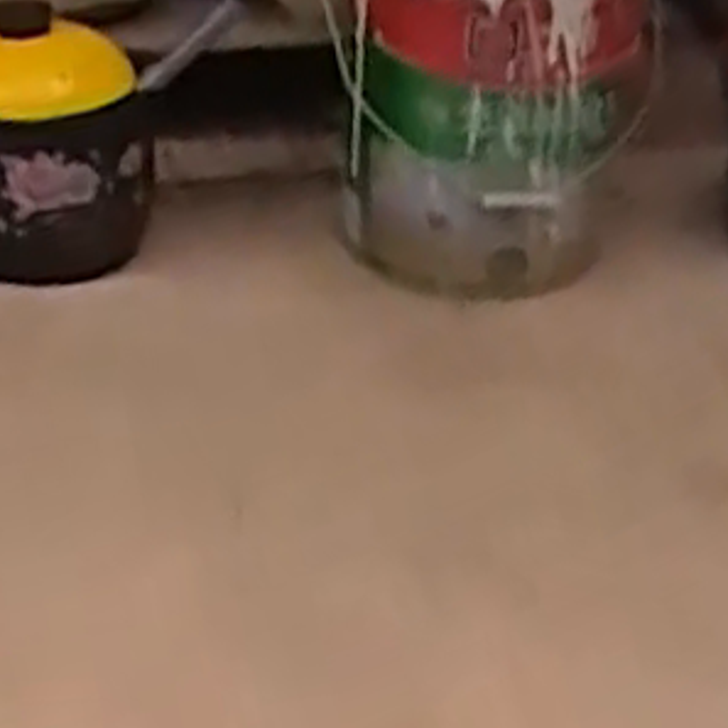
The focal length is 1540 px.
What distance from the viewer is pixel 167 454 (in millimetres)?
1313

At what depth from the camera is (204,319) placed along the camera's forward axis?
1.446 metres

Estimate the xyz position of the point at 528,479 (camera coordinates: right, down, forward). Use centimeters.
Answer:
(13.4, 9.4, 125.2)

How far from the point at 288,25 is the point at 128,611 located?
823 mm

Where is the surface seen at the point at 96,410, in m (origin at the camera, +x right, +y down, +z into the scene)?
(-0.236, 0.042, 1.376)

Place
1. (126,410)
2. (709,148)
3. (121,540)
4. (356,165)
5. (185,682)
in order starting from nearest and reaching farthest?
(185,682), (121,540), (126,410), (356,165), (709,148)

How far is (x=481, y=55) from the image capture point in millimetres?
1402

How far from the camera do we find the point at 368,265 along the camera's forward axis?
146.3 centimetres

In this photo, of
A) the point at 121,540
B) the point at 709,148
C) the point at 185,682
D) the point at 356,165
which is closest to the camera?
the point at 185,682

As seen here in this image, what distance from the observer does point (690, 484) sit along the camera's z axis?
1250 mm

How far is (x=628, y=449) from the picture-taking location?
1276mm

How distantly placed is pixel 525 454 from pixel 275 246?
437 mm

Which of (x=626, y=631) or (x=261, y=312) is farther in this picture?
(x=261, y=312)

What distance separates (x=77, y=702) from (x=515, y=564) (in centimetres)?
34.6

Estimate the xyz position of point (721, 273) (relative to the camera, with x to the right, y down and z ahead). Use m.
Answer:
(0.373, -0.094, 1.601)

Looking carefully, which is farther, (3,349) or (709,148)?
(709,148)

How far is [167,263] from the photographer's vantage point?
155.0cm

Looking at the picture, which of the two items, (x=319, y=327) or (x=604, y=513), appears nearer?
(x=604, y=513)

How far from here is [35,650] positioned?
109.4 cm

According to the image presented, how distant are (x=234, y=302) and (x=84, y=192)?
0.573ft

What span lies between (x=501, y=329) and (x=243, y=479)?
12.01 inches

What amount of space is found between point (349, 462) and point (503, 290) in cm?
33.4

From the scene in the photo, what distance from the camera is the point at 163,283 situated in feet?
4.998
